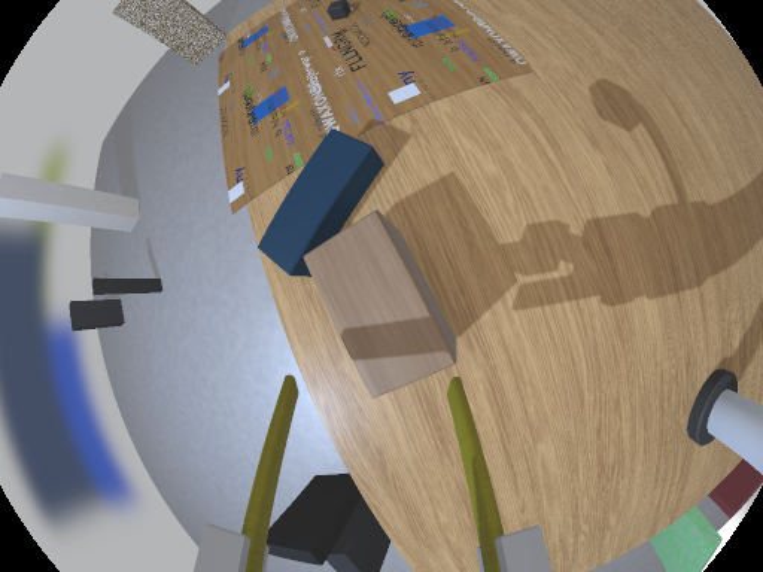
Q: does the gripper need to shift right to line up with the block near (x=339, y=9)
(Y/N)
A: N.
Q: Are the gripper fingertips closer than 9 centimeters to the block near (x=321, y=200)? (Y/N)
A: N.
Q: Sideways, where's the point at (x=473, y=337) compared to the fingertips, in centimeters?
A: It comes to 7.6 centimeters to the right.
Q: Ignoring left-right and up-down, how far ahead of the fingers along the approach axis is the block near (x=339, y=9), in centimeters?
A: Looks like 25.1 centimeters.
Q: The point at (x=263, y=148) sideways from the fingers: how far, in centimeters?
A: It's 12.1 centimeters to the left.
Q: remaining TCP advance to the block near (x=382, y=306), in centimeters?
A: Estimated 3.0 centimeters.
